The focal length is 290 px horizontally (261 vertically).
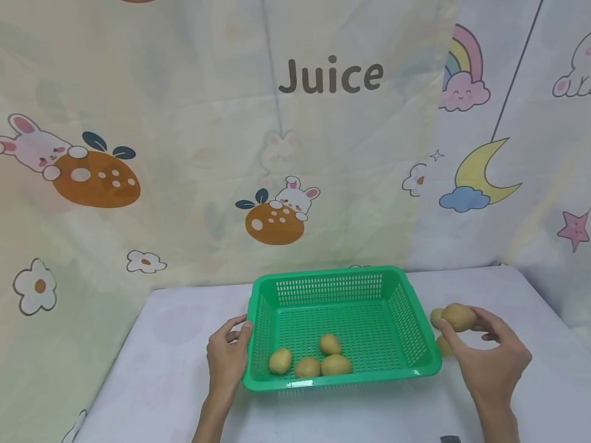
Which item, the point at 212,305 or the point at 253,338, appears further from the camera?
the point at 212,305

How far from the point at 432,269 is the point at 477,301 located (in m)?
0.15

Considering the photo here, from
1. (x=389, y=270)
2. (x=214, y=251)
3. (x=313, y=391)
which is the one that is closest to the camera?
(x=313, y=391)

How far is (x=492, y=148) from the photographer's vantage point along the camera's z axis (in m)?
0.54

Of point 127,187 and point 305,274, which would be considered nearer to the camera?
point 127,187

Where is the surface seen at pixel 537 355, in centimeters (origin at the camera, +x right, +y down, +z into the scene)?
(54.3, 33.6, 60.1)

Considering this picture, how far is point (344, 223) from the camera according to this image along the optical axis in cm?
65.9

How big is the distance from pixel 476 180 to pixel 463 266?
1.087ft

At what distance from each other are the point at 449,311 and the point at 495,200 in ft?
1.11

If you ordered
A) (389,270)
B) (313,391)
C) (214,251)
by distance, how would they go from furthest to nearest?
(214,251) > (389,270) > (313,391)

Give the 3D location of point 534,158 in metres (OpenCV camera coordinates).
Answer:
(0.494, -0.144, 0.551)

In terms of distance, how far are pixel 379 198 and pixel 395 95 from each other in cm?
23.5

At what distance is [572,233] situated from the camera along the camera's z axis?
1.945 ft

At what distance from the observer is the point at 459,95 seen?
0.48 metres

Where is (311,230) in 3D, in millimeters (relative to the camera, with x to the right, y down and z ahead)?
(38, 23, 662)

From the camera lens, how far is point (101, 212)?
1.948 ft

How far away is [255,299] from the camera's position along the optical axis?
623 mm

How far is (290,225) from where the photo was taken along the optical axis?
650mm

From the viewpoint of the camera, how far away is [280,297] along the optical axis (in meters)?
0.69

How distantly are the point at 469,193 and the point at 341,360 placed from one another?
47.5cm

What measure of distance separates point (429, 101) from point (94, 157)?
1.939 feet

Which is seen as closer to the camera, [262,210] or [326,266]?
[262,210]

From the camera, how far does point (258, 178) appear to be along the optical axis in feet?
1.92
